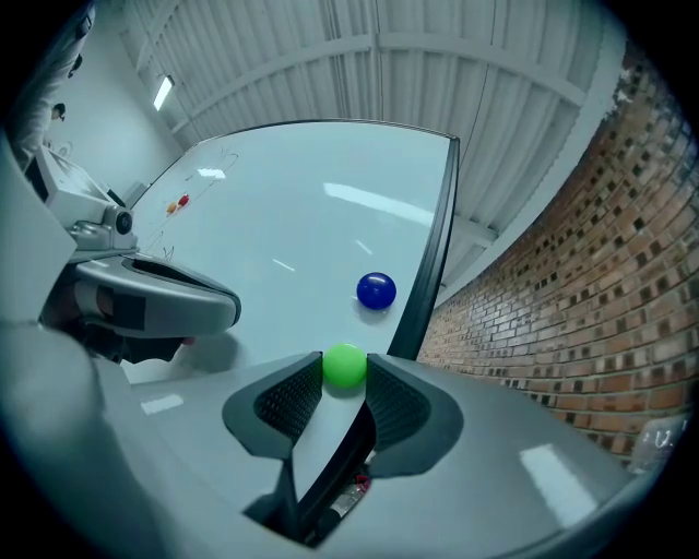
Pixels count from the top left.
<question>What would you say the width of the blue magnet at (377, 290) is? (in inches)</question>
<answer>1.1 in</answer>
<question>What's the range from the camera to the green magnet at (346, 365)? (in inches)</question>
<answer>4.3 in</answer>
<question>Say the depth of the blue magnet at (377, 290). (in inches)</question>
<answer>4.6 in</answer>
